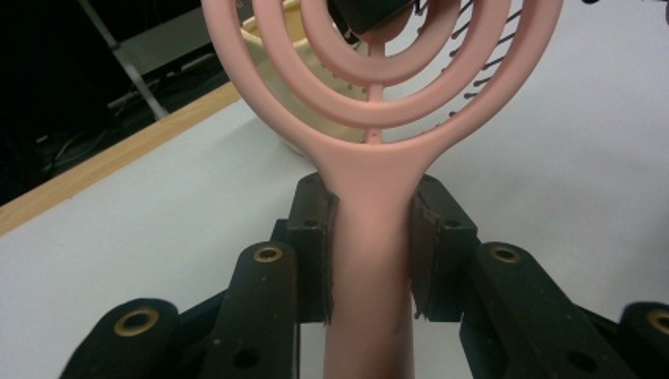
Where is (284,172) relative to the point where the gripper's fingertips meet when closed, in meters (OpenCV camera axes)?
(-0.054, -0.023, 0.194)

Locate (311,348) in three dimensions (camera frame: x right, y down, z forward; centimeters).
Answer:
(-1.3, 9.2, 19.9)

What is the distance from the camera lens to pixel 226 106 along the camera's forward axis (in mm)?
420

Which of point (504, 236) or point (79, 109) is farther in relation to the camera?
point (79, 109)

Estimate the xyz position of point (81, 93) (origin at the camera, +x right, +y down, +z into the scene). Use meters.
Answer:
(-1.024, -0.388, 1.373)

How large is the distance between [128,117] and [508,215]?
1926mm

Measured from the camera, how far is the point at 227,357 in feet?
0.15

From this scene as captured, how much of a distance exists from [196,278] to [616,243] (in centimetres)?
27.6

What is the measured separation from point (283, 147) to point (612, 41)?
0.34 m

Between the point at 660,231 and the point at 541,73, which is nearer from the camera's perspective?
the point at 660,231

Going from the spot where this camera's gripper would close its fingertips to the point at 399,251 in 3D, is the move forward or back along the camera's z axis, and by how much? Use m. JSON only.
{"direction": "back", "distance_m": 0.026}

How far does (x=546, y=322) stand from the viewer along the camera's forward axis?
0.168 ft

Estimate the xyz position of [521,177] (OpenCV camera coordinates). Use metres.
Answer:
(0.137, -0.009, 0.250)

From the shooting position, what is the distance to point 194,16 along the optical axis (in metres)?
1.54

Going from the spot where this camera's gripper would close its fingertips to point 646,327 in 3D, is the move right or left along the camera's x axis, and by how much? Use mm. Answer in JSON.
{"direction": "right", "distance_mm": 39}

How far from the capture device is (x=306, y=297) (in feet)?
0.25

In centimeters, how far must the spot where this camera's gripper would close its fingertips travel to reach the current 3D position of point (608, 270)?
17.2

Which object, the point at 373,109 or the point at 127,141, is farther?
the point at 127,141

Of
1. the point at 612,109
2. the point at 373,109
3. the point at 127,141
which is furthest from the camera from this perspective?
the point at 127,141

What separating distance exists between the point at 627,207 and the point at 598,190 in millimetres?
19

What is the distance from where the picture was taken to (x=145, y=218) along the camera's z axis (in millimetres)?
305

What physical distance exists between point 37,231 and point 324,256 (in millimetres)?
381

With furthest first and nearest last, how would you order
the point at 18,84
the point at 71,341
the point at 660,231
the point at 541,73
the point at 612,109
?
1. the point at 18,84
2. the point at 541,73
3. the point at 612,109
4. the point at 71,341
5. the point at 660,231

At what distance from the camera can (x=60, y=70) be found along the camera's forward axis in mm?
1292

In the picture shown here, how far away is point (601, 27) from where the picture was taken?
35.6 centimetres

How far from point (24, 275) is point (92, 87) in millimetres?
1377

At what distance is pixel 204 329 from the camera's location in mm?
65
